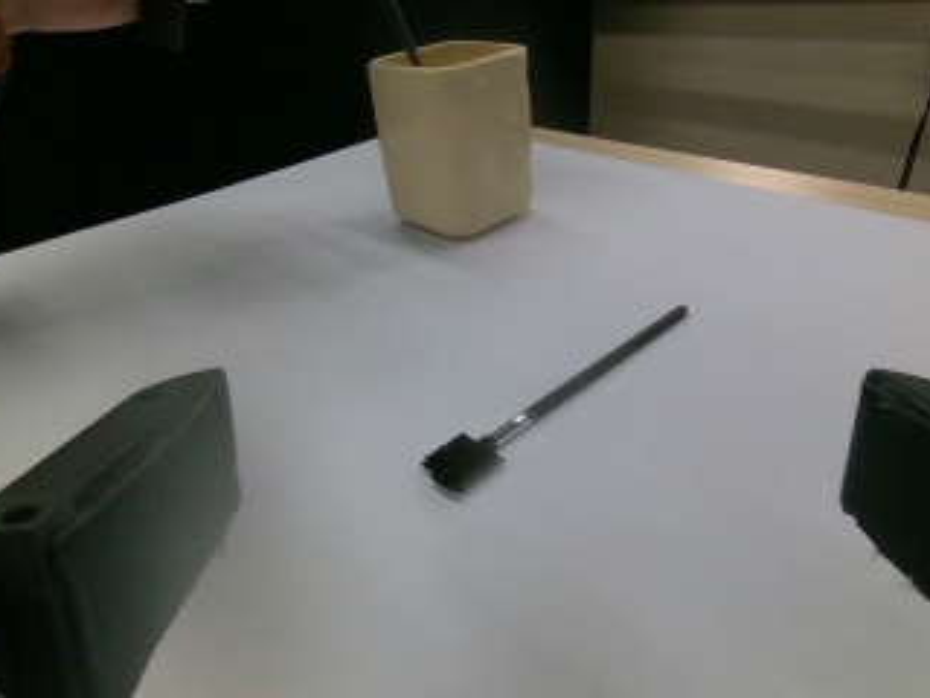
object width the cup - 10 centimeters
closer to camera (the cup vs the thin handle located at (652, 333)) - the thin handle
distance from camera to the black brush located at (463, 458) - 24 centimeters
